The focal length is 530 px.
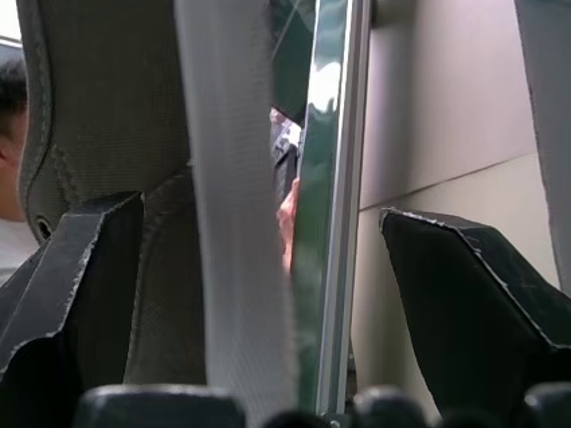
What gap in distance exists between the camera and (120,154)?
110 millimetres

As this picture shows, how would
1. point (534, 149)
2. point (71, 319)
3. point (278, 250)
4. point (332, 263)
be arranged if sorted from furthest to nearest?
1. point (332, 263)
2. point (534, 149)
3. point (278, 250)
4. point (71, 319)

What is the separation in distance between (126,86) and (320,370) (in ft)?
1.005

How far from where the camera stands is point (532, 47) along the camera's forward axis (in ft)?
0.877

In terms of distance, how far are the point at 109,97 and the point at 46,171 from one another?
0.027 meters

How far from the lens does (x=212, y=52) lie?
0.304 feet

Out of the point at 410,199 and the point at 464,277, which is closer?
the point at 464,277

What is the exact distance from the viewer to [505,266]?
7.5cm

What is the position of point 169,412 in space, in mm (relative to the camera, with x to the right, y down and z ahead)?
(-12, 20, 53)

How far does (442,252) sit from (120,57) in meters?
0.069

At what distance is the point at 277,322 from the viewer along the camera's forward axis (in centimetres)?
10.0

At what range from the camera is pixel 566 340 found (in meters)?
0.066

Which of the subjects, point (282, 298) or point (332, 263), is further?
point (332, 263)

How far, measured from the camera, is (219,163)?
0.095 metres

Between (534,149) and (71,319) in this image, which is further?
(534,149)

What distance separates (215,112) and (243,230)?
2.2cm

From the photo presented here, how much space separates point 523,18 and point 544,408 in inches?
10.21

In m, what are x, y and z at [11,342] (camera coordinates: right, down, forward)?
(-0.031, 0.015, 0.058)

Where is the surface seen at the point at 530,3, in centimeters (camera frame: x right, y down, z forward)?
(12.1, -10.5, 27.4)

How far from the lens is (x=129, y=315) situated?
0.099 meters

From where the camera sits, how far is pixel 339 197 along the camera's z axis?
1.363ft

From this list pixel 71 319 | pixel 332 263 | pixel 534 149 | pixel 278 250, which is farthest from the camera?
pixel 332 263
